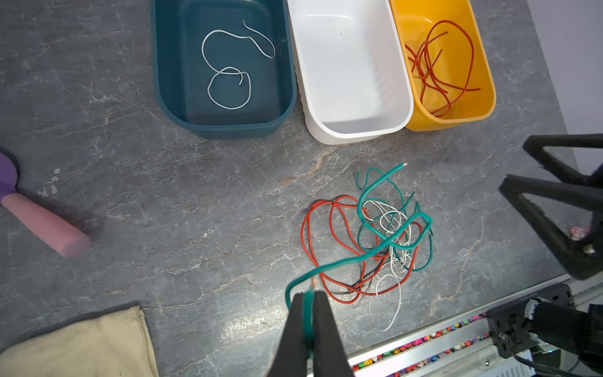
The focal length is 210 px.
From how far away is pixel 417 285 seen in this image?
0.346 meters

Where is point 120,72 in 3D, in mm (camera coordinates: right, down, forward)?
(-257, -147, 295)

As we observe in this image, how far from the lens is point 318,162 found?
339 mm

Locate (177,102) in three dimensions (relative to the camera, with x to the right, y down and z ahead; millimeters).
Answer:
(-168, -102, 278)

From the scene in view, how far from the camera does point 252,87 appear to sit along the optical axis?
32.8 centimetres

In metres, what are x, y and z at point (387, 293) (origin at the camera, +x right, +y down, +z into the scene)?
(0.129, 0.158, 0.333)

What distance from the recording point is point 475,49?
0.371 metres

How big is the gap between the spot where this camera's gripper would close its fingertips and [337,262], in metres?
0.232

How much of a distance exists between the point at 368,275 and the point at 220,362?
0.229m

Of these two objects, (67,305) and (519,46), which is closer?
(67,305)

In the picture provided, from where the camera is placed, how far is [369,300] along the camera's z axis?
12.77 inches

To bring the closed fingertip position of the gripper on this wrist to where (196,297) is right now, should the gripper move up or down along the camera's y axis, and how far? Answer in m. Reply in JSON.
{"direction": "down", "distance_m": 0.086}

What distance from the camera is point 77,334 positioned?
236 millimetres

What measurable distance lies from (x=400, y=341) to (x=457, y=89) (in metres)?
0.428

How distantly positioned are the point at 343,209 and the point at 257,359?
0.743 feet

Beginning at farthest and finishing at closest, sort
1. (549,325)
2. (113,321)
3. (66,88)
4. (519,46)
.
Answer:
(519,46), (549,325), (66,88), (113,321)

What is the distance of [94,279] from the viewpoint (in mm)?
256

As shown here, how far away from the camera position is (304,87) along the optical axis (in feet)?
0.914

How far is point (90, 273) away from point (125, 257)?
0.039 meters

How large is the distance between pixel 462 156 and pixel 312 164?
0.968 feet

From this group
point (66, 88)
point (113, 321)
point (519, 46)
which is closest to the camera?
point (113, 321)

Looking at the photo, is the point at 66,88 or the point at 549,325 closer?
the point at 66,88

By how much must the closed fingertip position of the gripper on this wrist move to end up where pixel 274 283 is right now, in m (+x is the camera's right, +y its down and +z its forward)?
(-0.043, 0.078, 0.205)

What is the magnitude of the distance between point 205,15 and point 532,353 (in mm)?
758

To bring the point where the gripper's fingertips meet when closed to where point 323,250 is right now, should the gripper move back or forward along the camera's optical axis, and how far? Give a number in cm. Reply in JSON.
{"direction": "forward", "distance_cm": 22.7}

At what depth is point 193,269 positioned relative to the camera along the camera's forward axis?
280mm

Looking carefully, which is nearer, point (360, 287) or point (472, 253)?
point (360, 287)
